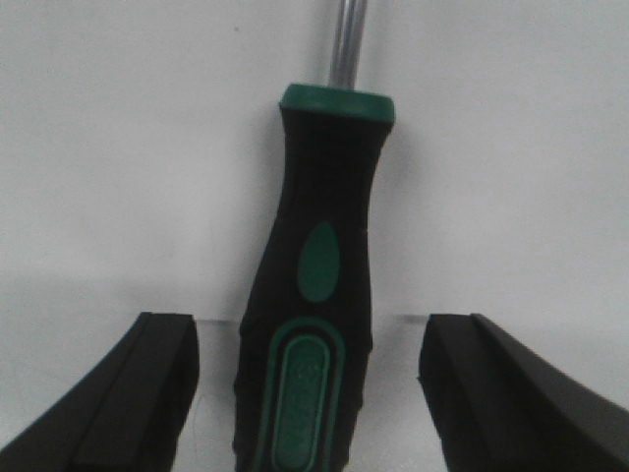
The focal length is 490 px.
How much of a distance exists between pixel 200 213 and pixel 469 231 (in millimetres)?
77

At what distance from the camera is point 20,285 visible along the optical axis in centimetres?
14.3

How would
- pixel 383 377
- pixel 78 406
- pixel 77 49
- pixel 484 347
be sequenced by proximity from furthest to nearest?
1. pixel 383 377
2. pixel 77 49
3. pixel 484 347
4. pixel 78 406

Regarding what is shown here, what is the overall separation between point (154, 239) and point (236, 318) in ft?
0.109

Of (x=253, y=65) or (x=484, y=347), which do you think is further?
(x=253, y=65)

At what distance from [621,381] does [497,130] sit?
90mm

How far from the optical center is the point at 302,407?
11.5cm

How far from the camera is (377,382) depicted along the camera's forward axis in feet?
0.500

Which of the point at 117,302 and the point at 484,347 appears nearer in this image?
the point at 484,347

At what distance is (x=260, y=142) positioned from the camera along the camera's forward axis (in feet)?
0.437

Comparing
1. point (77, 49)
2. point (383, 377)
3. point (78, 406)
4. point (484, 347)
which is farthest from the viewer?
point (383, 377)

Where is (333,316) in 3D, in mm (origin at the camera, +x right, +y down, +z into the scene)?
(5, 22, 113)

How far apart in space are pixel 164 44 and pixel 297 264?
0.067 m

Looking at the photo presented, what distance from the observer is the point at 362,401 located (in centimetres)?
12.7

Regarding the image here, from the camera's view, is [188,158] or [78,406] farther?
[188,158]

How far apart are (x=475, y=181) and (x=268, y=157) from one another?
0.190 feet

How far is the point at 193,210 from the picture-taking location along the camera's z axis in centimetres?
13.8

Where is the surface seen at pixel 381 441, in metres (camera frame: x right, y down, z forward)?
(0.022, 0.071, 0.158)

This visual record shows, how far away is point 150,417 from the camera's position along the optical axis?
0.078m

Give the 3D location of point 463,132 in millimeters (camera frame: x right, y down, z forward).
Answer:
(41, -24, 133)

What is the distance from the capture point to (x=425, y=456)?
0.522ft

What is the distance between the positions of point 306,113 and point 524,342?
3.86 inches

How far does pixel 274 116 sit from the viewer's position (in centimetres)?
13.1
